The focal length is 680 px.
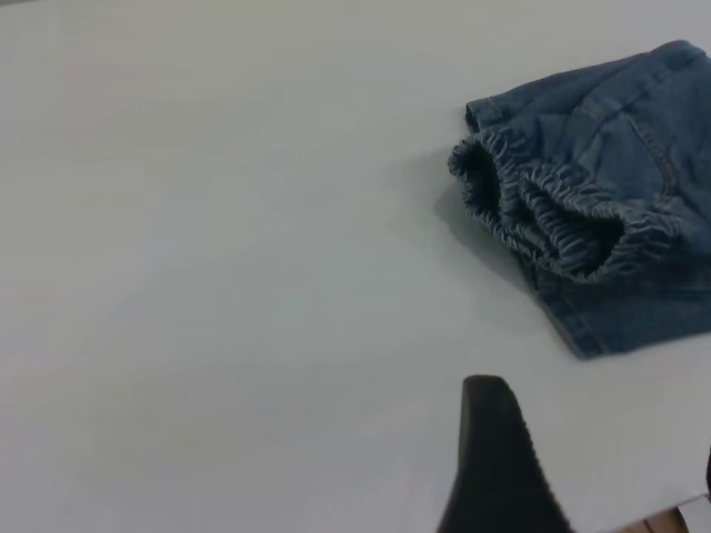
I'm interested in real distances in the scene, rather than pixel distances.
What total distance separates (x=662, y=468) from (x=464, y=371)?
0.138 metres

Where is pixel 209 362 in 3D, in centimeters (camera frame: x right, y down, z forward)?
(-10.5, 6.0, 46.5)

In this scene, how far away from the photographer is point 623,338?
0.475m

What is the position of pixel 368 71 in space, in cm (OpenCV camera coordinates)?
(0.5, -18.1, 60.8)

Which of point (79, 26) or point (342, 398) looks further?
point (79, 26)

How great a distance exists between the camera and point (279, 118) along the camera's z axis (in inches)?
22.68

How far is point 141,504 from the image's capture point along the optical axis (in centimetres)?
41.8

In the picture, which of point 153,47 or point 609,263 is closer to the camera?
point 609,263

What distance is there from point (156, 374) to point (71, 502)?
0.091m

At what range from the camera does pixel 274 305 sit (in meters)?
0.487

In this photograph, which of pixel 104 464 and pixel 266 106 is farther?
pixel 266 106

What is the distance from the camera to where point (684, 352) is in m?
0.481

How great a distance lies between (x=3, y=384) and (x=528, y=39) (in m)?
0.520

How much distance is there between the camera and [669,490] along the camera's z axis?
43.5 centimetres

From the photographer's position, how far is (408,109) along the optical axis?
588mm

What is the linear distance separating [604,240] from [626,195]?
0.043 meters

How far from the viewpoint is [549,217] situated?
1.539 ft

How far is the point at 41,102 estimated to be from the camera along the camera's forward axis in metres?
0.573

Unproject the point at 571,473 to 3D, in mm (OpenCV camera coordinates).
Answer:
(133, 127, 437)

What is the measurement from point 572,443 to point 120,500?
0.287m

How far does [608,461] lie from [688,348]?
10.6 cm
